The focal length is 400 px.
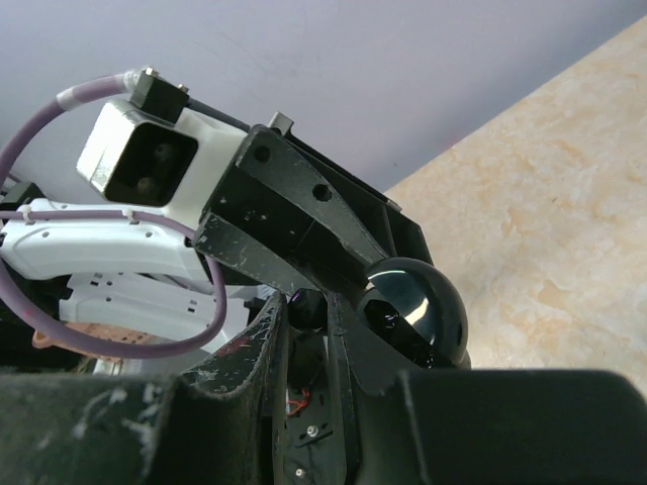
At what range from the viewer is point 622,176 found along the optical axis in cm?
46.4

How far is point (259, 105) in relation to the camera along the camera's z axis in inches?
24.72

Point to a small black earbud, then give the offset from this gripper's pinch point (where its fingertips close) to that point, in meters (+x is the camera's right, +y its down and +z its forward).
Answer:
(308, 308), offset (-0.001, 0.002, -0.009)

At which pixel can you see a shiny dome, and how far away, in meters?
(417, 308), 0.130 meters

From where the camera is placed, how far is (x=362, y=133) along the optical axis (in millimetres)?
690

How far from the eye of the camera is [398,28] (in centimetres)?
58.8

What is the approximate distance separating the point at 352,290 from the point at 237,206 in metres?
0.073

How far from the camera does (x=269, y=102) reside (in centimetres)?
62.8

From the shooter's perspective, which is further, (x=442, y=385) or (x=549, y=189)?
(x=549, y=189)

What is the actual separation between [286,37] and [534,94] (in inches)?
15.66

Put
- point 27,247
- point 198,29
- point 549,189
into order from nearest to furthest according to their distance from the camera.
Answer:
point 27,247
point 549,189
point 198,29

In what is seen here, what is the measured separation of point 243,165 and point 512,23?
24.59 inches

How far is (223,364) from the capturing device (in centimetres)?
8.1

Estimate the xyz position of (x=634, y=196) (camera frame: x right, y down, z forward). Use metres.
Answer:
(0.351, -0.056, 0.442)

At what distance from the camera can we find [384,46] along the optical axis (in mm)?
602

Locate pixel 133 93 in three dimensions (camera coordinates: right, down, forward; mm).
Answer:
(-85, -69, 176)

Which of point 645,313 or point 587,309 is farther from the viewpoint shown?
point 587,309

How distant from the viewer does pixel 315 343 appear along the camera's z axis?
58.2 centimetres

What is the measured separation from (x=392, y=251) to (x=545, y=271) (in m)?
0.358
